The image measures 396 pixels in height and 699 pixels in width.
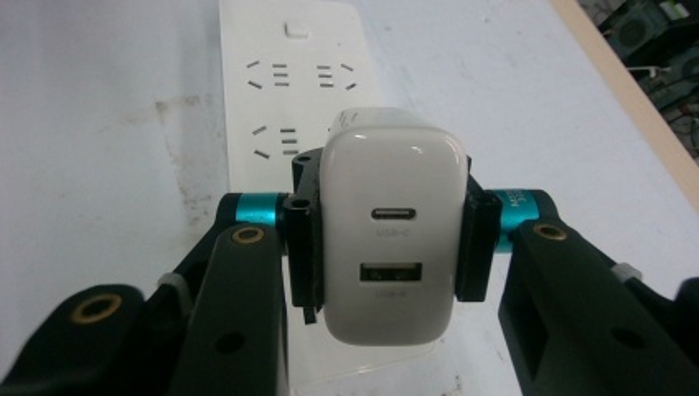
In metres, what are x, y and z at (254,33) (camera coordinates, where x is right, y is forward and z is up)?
(-0.054, 0.204, 0.093)

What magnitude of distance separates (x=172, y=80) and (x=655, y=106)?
161.7 cm

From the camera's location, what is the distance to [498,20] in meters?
0.318

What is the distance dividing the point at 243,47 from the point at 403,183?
0.524 ft

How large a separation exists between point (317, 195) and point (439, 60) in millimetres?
232

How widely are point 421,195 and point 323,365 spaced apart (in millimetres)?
99

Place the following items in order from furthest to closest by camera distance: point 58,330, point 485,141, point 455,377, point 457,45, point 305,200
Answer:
point 457,45
point 485,141
point 455,377
point 305,200
point 58,330

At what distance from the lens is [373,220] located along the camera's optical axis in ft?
0.273

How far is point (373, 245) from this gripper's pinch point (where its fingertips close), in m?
0.028

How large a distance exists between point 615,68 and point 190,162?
389mm

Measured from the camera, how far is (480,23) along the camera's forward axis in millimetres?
310

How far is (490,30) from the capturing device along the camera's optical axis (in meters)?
0.309

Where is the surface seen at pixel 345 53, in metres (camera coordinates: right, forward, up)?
(-0.002, 0.215, 0.087)

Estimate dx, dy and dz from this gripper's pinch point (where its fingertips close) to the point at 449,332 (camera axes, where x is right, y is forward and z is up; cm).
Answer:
(4.6, 8.4, -6.8)

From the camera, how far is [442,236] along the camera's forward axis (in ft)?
0.279

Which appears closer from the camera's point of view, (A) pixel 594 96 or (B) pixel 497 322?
(B) pixel 497 322

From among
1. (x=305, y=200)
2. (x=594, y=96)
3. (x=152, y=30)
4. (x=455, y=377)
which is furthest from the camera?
(x=594, y=96)

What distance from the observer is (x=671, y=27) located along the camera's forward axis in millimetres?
1090

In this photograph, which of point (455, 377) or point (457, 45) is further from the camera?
point (457, 45)

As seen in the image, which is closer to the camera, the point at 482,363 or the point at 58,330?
the point at 58,330

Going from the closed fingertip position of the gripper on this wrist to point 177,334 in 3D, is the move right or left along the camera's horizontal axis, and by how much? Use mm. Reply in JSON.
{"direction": "left", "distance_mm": 38}

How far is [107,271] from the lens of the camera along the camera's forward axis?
0.166 metres

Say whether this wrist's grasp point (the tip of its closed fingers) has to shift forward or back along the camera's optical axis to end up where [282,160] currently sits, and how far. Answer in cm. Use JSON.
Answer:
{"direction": "forward", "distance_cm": 6.6}

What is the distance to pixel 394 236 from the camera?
0.085 meters

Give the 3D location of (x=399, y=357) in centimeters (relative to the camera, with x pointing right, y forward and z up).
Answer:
(2.3, 16.1, -7.2)

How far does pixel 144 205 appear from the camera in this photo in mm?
182
